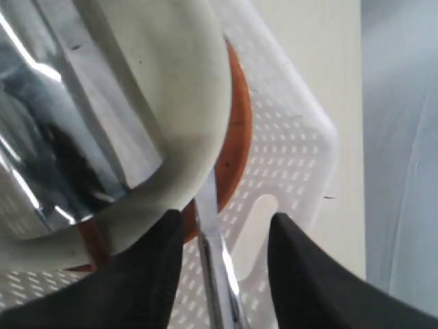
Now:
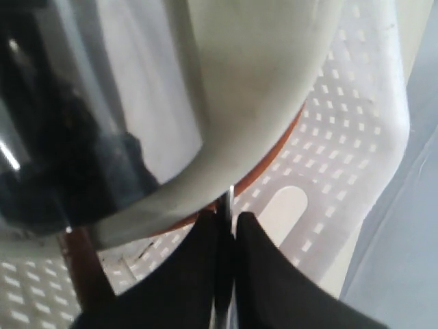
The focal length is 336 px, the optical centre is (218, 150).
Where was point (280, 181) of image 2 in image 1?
[256, 193]
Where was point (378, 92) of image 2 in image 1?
[301, 108]
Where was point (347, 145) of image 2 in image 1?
[298, 153]
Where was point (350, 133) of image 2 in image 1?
[297, 143]
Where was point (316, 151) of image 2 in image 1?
[278, 163]
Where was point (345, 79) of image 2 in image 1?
[277, 104]
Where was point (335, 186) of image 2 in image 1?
[295, 185]
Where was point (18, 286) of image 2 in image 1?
hidden
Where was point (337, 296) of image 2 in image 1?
hidden
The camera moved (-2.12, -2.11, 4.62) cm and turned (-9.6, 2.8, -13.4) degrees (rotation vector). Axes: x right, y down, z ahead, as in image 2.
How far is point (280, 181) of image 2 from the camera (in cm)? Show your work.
Same point in image 1: (256, 193)
Lens distortion: small
Without the rotation = (256, 193) rotated by (9.6, -2.8, 13.4) degrees = (235, 143)
Parallax in x = 235 - 280 = -45 px
Pixels from centre = 235 - 218 = 17 px
Depth = (focal length * move right - pixels from centre * move ahead) / parallax = (336 * (-2.12) - 17 * 4.62) / (-45) = (-712.32 - 78.54) / (-45) = -790.86 / (-45) = 17.6 cm
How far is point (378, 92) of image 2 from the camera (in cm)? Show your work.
Same point in image 1: (301, 108)
Lens distortion: small
Without the rotation = (301, 108) rotated by (9.6, -2.8, 13.4) degrees = (300, 70)
Parallax in x = 300 - 378 = -78 px
Pixels from centre = 300 - 218 = 82 px
Depth = (focal length * move right - pixels from centre * move ahead) / parallax = (336 * (-2.12) - 82 * 4.62) / (-78) = (-712.32 - 378.84) / (-78) = -1091.16 / (-78) = 14.0 cm
